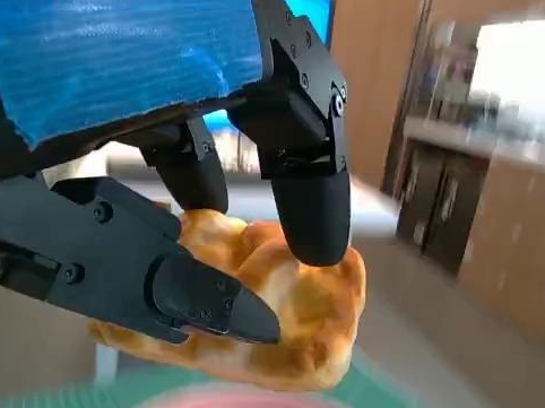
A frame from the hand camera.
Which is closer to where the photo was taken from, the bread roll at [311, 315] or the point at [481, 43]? the bread roll at [311, 315]
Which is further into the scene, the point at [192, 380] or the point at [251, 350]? the point at [192, 380]
